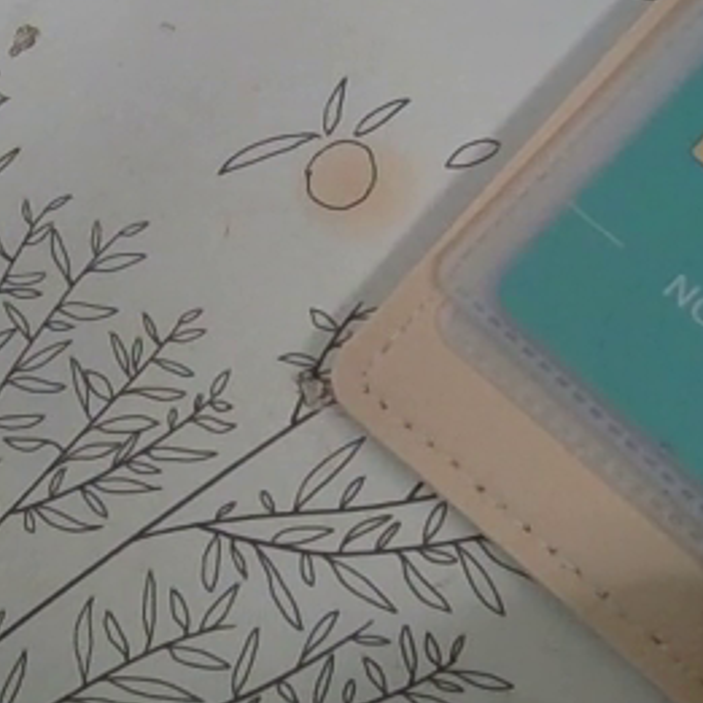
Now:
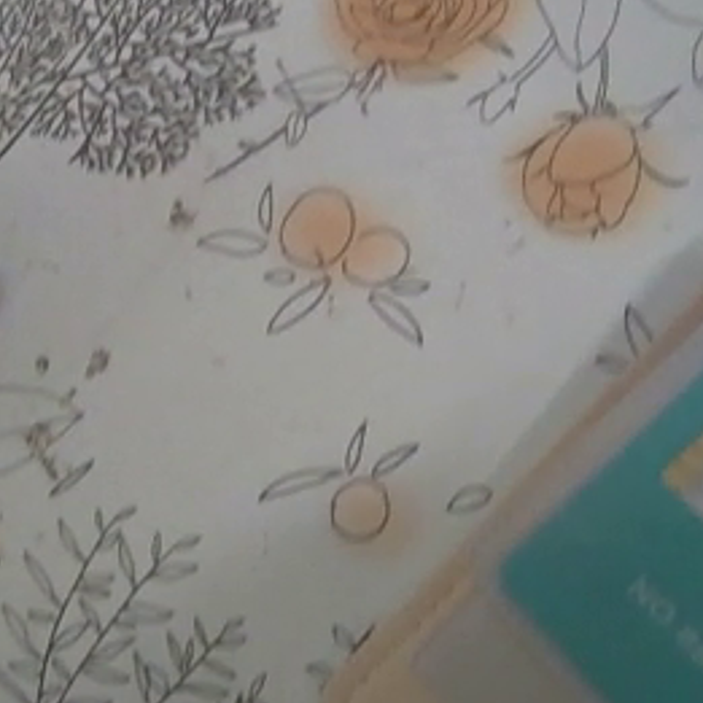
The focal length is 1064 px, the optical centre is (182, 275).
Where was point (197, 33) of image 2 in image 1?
out of view
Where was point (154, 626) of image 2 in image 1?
[94, 326]
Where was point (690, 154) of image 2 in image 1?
out of view
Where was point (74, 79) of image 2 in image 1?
out of view
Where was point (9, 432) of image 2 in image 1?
out of view
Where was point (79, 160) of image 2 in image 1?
out of view
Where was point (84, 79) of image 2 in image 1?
out of view
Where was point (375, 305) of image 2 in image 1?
out of view
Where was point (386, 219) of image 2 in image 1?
out of view
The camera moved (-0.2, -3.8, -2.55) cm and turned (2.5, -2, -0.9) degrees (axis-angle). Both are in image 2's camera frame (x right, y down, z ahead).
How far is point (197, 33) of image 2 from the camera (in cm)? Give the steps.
In image 1: out of view, so can't triangulate
Depth by eye ≈ 17.8 cm
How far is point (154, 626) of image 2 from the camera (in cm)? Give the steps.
In image 1: (94, 326)
Lens distortion: small
Without the rotation = (94, 326) rotated by (-2.5, 2, 0.9) degrees = (130, 371)
Parallax in y = 371 - 626 = -255 px
Pixels from centre = 371 - 275 = 96 px
Depth = (focal length × move down - pixels from centre × move ahead) / parallax = (1064 × (-3.8) - 96 × (-2.55)) / (-255) = (-4043.2 - (-244.8)) / (-255) = -3798.4 / (-255) = 14.9 cm
